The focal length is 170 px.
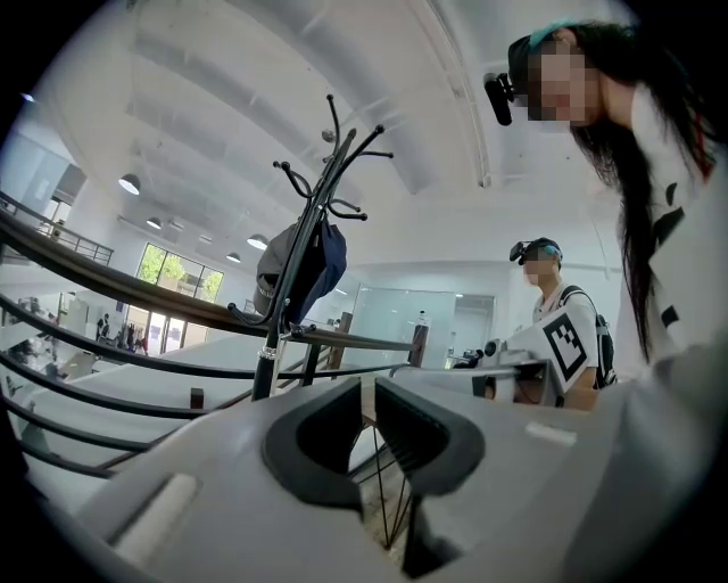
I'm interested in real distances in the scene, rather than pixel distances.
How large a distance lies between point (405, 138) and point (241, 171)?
3.31 meters

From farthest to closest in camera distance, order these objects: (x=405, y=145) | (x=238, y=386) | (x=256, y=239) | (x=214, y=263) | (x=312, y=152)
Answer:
(x=214, y=263)
(x=256, y=239)
(x=312, y=152)
(x=405, y=145)
(x=238, y=386)

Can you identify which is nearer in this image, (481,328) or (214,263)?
(481,328)

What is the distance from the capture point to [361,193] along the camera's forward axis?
3.15 m

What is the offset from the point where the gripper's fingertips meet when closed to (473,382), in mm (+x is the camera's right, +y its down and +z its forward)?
(78, 18, 5)

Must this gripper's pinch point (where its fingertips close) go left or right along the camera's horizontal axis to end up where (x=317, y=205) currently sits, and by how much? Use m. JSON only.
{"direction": "left", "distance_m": 0.129}

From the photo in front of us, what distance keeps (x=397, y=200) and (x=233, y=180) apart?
11.984ft

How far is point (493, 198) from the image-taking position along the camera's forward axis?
78.14 inches

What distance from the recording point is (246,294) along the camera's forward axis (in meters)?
5.79

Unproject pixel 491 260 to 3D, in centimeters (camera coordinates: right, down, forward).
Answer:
(153.8, -39.7, 180.2)

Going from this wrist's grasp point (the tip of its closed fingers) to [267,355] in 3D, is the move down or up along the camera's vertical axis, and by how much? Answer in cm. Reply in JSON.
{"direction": "down", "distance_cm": 8.5}

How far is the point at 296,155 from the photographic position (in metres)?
2.50

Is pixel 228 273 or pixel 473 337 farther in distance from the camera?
pixel 228 273

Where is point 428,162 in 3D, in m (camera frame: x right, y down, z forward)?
(0.946, -1.972, 2.146)

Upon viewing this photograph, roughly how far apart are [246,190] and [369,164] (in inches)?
115.66

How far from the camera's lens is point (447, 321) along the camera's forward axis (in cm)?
359.7

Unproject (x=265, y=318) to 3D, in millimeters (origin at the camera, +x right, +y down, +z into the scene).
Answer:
(-229, 59, 360)

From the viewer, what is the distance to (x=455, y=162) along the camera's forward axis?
6.403 feet

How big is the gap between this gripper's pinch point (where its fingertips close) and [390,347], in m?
1.42

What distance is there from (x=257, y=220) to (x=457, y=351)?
20.012 ft

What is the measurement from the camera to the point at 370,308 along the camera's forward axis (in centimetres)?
474.4

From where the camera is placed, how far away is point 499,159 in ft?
5.13

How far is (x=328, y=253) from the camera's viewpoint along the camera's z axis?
38.2 centimetres

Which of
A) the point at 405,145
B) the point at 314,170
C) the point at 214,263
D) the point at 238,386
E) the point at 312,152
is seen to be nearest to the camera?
the point at 238,386

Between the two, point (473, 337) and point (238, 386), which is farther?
point (473, 337)

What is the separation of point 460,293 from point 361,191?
10.596 feet

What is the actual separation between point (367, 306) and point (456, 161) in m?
3.86
